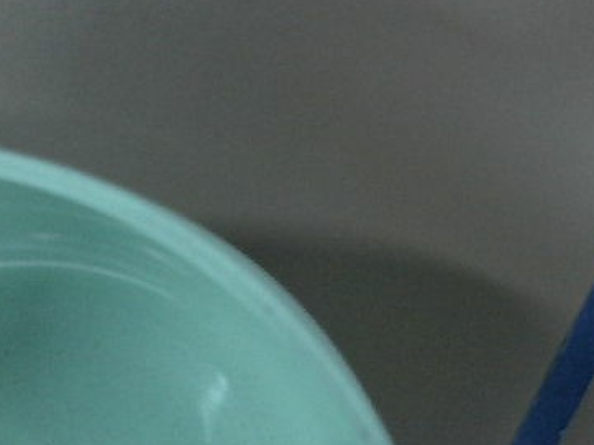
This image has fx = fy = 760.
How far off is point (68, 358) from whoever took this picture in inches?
approx. 6.9 inches
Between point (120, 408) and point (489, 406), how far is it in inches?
approx. 3.3 inches
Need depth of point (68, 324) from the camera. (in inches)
approx. 6.8 inches
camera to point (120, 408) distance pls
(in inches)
approx. 6.9 inches
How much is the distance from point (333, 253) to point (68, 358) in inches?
approx. 2.6 inches
